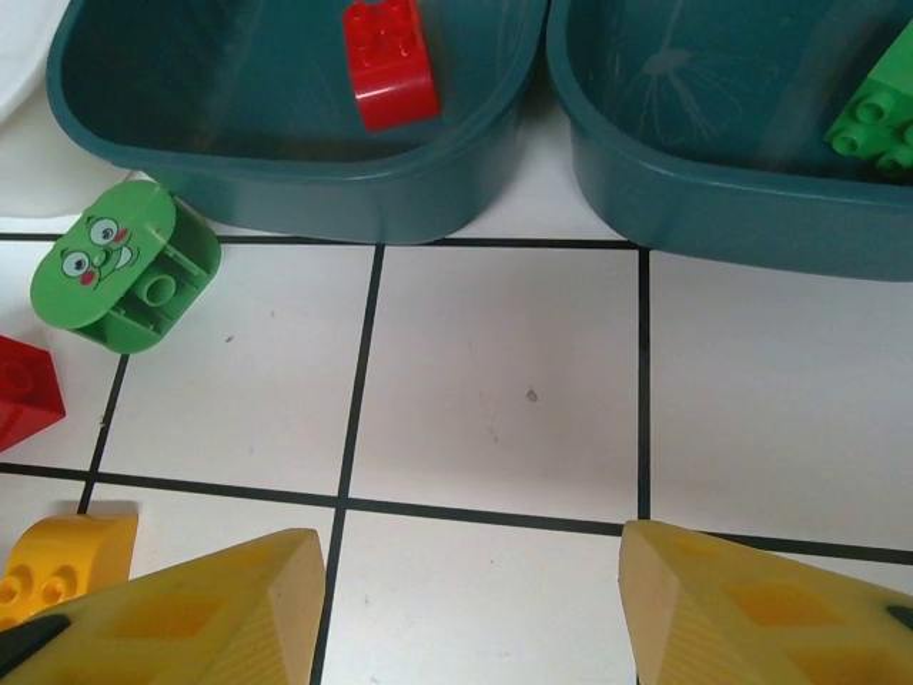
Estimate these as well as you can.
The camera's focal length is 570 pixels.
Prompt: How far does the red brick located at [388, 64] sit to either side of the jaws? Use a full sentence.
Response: To line the gripper up with the red brick located at [388, 64], it needs to move 29 millimeters left.

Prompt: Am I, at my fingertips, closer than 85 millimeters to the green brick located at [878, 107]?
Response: no

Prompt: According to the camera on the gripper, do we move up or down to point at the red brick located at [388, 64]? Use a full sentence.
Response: Pointing the TCP at the red brick located at [388, 64] means moving it in the image up.

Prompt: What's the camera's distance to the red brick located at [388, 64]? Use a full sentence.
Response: The distance between the camera and the red brick located at [388, 64] comes out to 221 millimeters.

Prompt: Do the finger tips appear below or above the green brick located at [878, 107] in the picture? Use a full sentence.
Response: The finger tips appear below the green brick located at [878, 107] in the picture.

